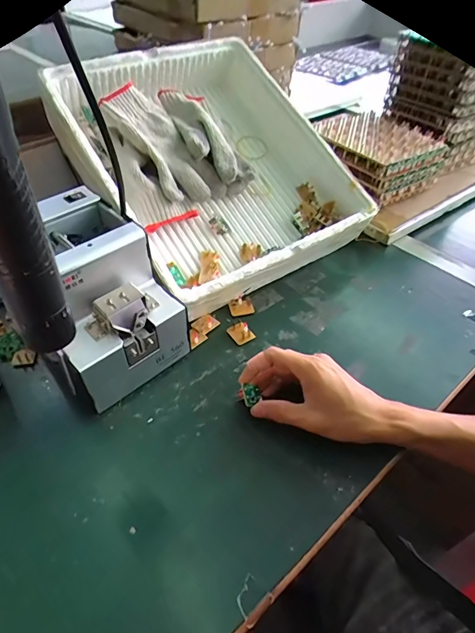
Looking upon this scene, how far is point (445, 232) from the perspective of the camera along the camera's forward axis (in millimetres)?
706

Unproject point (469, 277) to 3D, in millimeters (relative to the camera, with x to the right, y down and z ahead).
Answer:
(328, -55, 573)

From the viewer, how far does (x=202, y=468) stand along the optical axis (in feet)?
1.290

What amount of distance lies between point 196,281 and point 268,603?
1.116 ft

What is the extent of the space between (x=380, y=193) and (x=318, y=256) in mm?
144

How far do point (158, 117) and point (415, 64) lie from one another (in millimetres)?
443

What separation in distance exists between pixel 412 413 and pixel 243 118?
53.1 centimetres

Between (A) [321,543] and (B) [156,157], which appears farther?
(B) [156,157]

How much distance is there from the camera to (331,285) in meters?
0.577

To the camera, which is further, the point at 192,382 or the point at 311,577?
the point at 311,577

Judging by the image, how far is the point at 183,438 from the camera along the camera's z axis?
1.332ft

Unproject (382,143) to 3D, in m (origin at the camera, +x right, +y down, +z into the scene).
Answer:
(0.221, -0.262, 0.614)

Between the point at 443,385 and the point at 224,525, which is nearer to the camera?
the point at 224,525

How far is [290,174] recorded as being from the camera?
0.635 meters

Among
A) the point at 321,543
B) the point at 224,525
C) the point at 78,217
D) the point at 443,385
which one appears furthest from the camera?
the point at 443,385

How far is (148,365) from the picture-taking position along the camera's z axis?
1.415 ft

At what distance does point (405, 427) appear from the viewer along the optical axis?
360mm

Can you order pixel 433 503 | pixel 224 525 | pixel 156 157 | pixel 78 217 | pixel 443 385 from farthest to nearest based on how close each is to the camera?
pixel 433 503 → pixel 443 385 → pixel 156 157 → pixel 78 217 → pixel 224 525

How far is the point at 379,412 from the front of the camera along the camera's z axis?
1.206ft

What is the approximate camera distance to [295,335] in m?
0.497

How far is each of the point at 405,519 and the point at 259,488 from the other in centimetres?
86.7

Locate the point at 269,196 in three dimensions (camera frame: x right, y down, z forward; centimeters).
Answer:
(4.8, -18.0, 60.4)

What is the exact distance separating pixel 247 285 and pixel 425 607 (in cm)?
43.8
